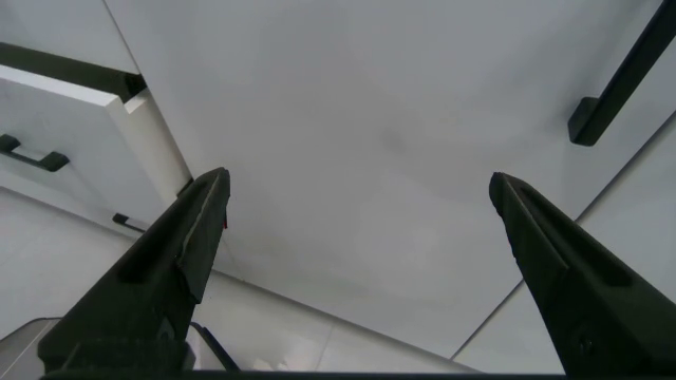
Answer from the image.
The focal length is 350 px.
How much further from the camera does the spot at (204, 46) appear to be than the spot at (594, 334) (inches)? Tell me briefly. Looks like 8 in.
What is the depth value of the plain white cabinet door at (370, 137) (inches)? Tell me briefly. Roughly 11 in from the viewpoint.
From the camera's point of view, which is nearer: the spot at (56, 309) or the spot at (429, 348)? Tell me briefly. The spot at (429, 348), by the look of it.
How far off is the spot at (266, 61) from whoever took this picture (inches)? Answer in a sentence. That's 11 in.
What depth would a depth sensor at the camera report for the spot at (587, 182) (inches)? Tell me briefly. Approximately 9 in.
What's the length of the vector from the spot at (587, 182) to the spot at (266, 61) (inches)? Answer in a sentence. I'd say 10 in.
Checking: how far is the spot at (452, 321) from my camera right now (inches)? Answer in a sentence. It's roughly 17 in from the lens.
